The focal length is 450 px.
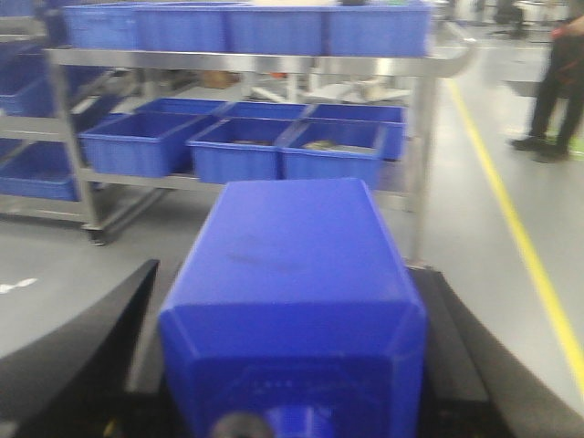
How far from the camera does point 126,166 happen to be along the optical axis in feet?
5.770

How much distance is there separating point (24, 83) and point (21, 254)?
0.738 meters

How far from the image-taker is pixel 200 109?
2307mm

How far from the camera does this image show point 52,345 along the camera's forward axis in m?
0.075

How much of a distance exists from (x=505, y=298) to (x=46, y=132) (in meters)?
1.876

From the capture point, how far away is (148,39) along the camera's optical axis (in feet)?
5.550

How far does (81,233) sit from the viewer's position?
2.150 metres

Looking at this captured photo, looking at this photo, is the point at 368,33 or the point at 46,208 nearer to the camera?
the point at 368,33

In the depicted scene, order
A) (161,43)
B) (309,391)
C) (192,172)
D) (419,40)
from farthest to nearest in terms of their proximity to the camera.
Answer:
1. (192,172)
2. (161,43)
3. (419,40)
4. (309,391)

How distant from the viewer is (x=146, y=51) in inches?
64.95

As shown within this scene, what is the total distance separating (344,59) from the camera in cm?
148.0

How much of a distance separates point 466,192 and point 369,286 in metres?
2.564

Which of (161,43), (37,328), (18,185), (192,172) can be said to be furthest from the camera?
(18,185)

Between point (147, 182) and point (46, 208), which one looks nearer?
point (147, 182)

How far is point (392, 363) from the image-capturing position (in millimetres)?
69

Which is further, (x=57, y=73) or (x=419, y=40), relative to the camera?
(x=57, y=73)

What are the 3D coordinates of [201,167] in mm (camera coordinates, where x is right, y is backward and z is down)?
(-313, -1730, -117)

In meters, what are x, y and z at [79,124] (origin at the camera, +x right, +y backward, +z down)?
(-0.830, -1.856, -0.300)

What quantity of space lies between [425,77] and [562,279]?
0.989 meters

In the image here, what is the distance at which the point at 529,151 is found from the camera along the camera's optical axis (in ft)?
9.756

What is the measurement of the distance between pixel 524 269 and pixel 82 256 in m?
1.837

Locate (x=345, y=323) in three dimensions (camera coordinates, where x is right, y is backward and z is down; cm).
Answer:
(1.0, -7.3, 2.0)

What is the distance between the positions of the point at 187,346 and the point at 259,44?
5.457 ft
